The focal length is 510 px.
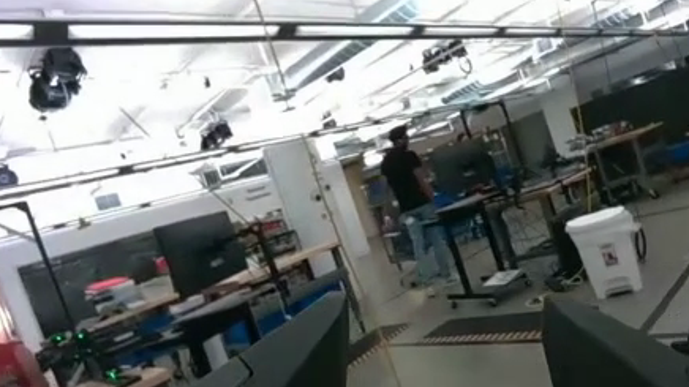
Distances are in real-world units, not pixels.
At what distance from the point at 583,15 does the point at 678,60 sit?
1103 millimetres

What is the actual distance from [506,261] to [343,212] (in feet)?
6.272

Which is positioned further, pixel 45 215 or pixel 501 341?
pixel 45 215

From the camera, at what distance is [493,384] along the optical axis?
2.870 metres

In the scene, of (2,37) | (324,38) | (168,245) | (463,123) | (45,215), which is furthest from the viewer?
(463,123)

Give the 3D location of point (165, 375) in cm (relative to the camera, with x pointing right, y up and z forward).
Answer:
(-83.0, -85.1, 243.9)

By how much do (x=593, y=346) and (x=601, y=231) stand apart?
3.818 metres

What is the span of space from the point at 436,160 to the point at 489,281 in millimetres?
1222

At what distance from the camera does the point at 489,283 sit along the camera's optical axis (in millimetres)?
4527

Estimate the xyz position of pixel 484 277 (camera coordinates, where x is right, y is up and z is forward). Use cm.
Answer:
(135.1, -80.6, 478.5)

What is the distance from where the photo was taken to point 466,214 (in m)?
4.456

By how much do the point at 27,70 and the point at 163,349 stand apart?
2316 millimetres

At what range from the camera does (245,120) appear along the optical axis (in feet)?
18.788

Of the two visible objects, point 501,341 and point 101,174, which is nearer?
point 501,341

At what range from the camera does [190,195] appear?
18.328ft

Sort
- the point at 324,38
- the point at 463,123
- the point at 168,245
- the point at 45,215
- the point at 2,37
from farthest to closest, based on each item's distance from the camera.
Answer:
the point at 463,123
the point at 45,215
the point at 324,38
the point at 168,245
the point at 2,37

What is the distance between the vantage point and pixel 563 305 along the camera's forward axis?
0.090 meters

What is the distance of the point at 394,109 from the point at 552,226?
2246mm

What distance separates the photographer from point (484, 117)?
5587mm

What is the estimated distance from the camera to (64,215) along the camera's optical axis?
5.015 meters

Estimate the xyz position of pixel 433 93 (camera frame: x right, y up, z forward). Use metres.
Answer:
(1.006, 1.105, 5.702)

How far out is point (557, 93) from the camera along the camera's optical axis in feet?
17.795

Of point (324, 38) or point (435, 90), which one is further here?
point (435, 90)
